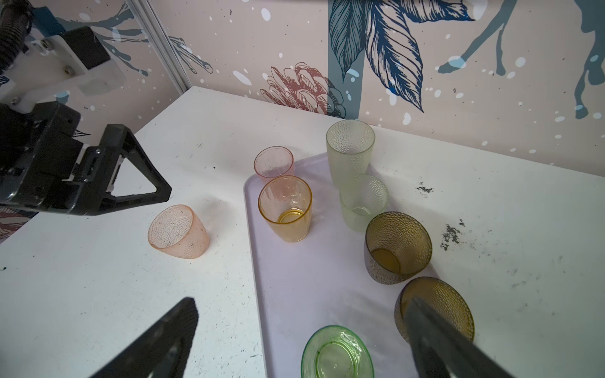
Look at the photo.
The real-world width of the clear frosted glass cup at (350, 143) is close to 2.7 inches.
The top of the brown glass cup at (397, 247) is 3.9 inches above the table.
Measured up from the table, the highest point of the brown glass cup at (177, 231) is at 3.2 inches.
